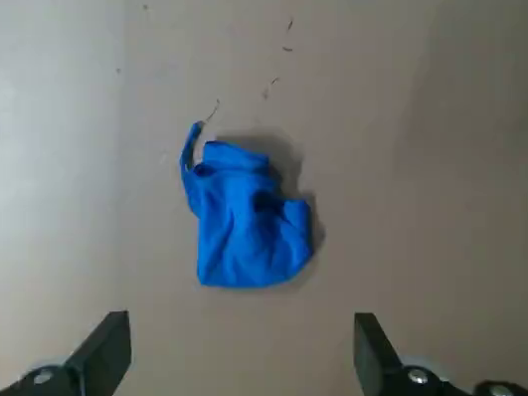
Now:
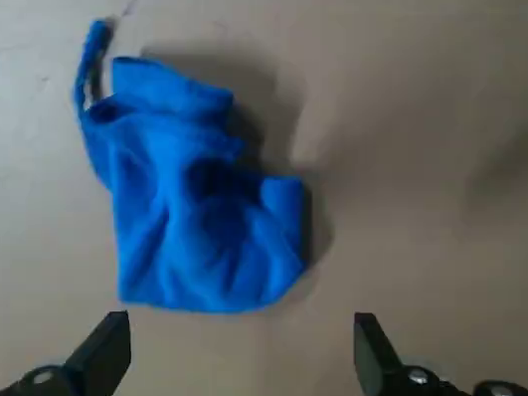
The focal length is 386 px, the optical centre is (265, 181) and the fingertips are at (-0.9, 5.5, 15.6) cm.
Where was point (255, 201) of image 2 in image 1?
[280, 215]
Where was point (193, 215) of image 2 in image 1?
[250, 223]
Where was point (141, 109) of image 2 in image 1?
[222, 168]
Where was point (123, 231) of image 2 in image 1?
[205, 238]
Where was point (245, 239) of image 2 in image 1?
[276, 238]
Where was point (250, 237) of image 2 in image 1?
[279, 235]
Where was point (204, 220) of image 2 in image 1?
[256, 226]
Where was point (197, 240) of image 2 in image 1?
[250, 239]
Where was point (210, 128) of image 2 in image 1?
[259, 175]
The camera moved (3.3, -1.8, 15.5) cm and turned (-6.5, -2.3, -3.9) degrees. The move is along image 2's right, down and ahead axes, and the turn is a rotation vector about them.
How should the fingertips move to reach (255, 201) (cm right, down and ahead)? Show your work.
Same point in image 1: (280, 215)
Lens distortion: small
Without the rotation = (280, 215) rotated by (6.5, 2.3, 3.9) degrees = (295, 173)
Disparity in x = 295 − 255 = 40 px
Pixels from centre = 295 − 265 = 30 px
Depth = (focal length × move right − pixels from centre × move ahead) / disparity = (386 × 3.3 − 30 × 15.5) / 40 = (1273.8 − 465) / 40 = 808.8 / 40 = 20.2 cm
Right of the camera = (x − centre x) × depth / focal length = (255 − 265) × 20.2 / 386 = -0.5 cm
Down from the camera = (y − centre y) × depth / focal length = (201 − 181) × 20.2 / 386 = 1.0 cm
From the fingertips = (right, down, depth) − fingertips = (-0.5, 1.0, 20.2) − (-0.9, 5.5, 15.6) = (0.4, -4.5, 4.6) cm
Between the fingers? no
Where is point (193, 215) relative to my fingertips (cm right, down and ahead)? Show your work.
Same point in image 1: (250, 223)
Lens distortion: small
Without the rotation = (250, 223) rotated by (6.5, 2.3, 3.9) degrees = (264, 178)
Disparity in x = 264 − 193 = 71 px
Pixels from centre = 264 − 265 = -1 px
Depth = (focal length × move right − pixels from centre × move ahead) / disparity = (386 × 3.3 − (-1) × 15.5) / 71 = (1273.8 − (-15.5)) / 71 = 1289.3 / 71 = 18.2 cm
Right of the camera = (x − centre x) × depth / focal length = (193 − 265) × 18.2 / 386 = -3.4 cm
Down from the camera = (y − centre y) × depth / focal length = (215 − 181) × 18.2 / 386 = 1.6 cm
From the fingertips = (right, down, depth) − fingertips = (-3.4, 1.6, 18.2) − (-0.9, 5.5, 15.6) = (-2.5, -3.9, 2.6) cm
Between the fingers? no
